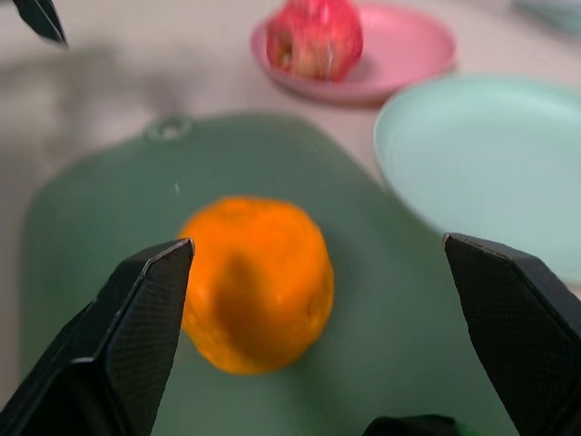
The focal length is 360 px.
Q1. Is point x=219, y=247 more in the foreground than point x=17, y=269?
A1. yes

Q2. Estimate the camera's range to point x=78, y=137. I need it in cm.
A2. ~27.3 cm

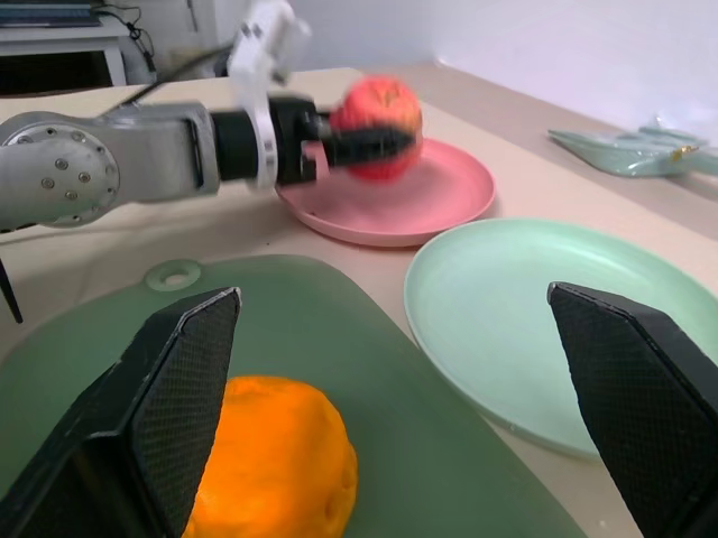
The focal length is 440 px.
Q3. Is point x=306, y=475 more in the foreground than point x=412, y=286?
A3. yes

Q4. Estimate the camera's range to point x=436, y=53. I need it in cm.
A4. ~84.0 cm

